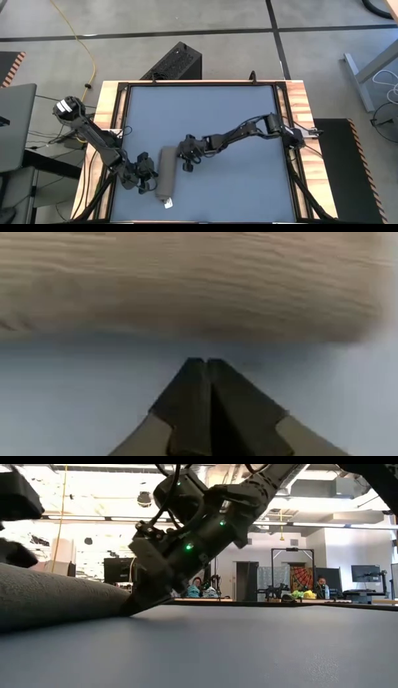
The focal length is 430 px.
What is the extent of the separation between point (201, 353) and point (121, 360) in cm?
2.2

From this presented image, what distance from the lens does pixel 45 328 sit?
100mm

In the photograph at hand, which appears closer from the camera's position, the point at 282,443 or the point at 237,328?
the point at 282,443

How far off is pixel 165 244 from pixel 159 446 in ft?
0.15

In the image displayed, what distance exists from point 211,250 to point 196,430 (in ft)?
0.13

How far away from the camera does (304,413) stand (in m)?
0.10

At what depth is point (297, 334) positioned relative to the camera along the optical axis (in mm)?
101

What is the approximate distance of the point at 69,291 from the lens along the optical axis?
0.311 ft

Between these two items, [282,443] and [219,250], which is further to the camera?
[219,250]

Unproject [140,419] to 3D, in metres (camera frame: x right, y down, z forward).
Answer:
(-0.014, 0.018, 0.102)

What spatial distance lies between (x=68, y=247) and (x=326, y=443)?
0.07 meters

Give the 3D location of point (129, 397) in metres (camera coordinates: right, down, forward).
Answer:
(-0.017, 0.013, 0.103)

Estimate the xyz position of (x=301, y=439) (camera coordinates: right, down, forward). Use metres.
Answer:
(0.015, 0.014, 0.069)

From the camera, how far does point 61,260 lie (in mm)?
92

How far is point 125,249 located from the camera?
0.303ft

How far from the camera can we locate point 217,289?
3.77 inches

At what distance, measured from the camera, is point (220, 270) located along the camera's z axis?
9.4 cm

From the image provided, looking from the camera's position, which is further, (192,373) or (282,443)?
(192,373)

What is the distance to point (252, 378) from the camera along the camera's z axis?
0.11m

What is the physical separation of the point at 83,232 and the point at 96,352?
1.23 inches

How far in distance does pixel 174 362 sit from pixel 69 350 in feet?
0.09
